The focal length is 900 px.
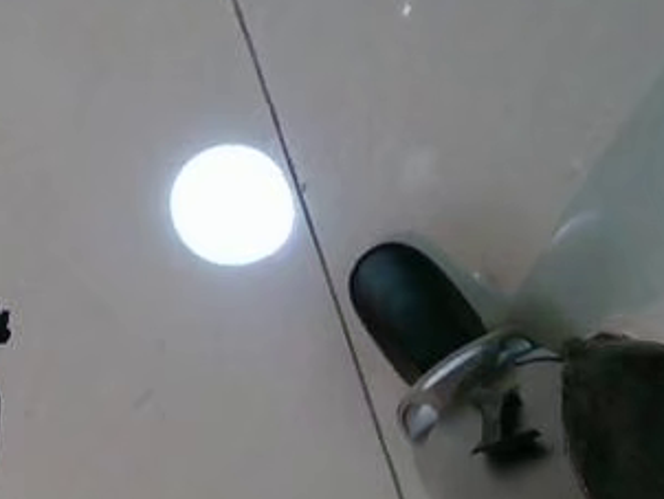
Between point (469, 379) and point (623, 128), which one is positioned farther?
point (623, 128)

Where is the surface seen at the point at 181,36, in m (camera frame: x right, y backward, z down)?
(-0.117, -0.686, -0.166)

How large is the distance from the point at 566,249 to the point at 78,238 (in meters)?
0.377

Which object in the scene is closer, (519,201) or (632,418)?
(632,418)

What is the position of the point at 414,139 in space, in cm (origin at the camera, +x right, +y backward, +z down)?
(6.1, -69.1, -8.3)

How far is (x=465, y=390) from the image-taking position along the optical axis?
1.191 feet

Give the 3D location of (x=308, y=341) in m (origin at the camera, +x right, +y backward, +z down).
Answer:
(-0.019, -0.696, 0.072)

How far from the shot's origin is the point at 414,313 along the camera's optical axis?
0.649m

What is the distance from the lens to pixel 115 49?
2.262ft

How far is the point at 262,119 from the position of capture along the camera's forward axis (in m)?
0.689

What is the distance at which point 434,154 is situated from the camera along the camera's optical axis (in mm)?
691

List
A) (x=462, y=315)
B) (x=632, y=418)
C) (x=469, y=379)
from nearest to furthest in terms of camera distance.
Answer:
(x=632, y=418)
(x=469, y=379)
(x=462, y=315)

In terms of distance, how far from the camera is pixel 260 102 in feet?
2.258

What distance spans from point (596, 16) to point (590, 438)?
0.626m

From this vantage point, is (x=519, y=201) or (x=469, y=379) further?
(x=519, y=201)

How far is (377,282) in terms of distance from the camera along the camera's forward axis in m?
0.661

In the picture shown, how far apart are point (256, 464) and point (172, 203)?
0.716 ft

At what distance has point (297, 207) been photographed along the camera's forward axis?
69.3 cm

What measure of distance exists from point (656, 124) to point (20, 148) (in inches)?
19.01

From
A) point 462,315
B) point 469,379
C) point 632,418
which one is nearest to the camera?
point 632,418

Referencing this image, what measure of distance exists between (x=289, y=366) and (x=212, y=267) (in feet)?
0.323

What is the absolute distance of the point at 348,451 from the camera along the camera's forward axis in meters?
0.697

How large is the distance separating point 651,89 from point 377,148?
0.199 meters
